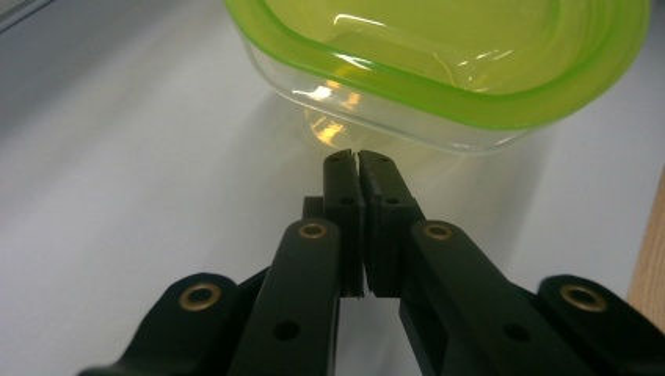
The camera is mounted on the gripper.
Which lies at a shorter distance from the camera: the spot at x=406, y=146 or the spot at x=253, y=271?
spot at x=253, y=271
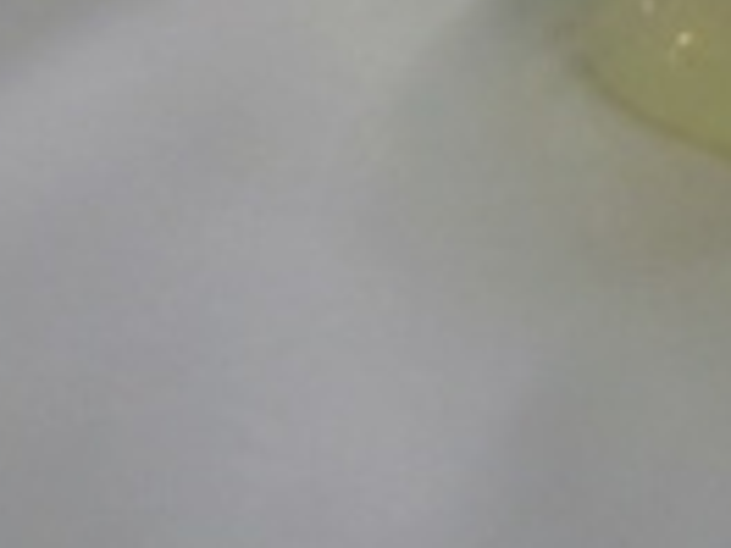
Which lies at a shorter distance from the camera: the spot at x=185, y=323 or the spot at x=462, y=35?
spot at x=185, y=323
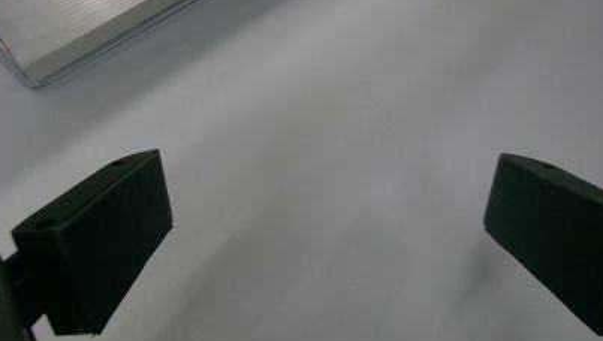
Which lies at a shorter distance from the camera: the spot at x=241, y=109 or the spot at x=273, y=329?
spot at x=273, y=329
